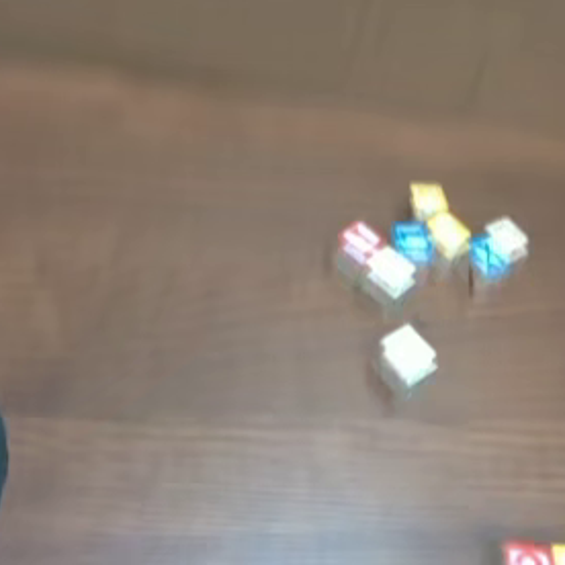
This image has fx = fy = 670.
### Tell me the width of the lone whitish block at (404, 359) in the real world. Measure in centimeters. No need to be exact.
Roughly 4 cm.

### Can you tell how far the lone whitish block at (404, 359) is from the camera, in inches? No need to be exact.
18 in.

